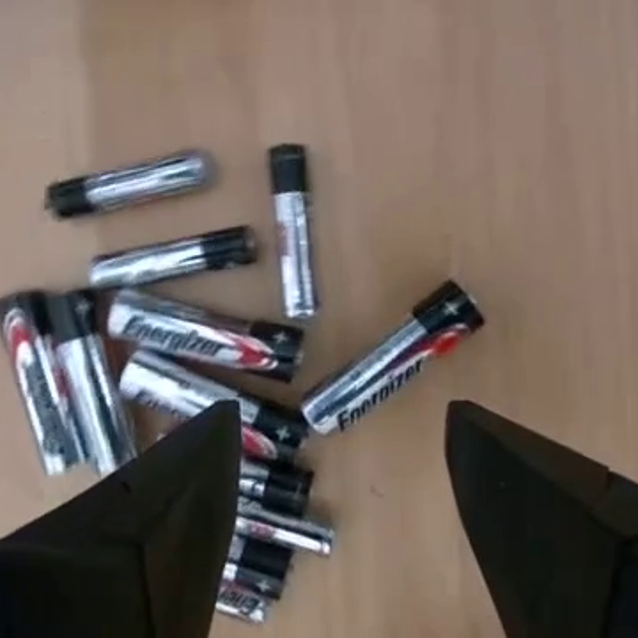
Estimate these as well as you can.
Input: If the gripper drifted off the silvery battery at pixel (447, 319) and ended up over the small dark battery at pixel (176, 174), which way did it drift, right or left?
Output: Left
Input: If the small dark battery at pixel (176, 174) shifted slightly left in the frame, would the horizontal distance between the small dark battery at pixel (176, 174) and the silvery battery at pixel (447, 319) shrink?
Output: No
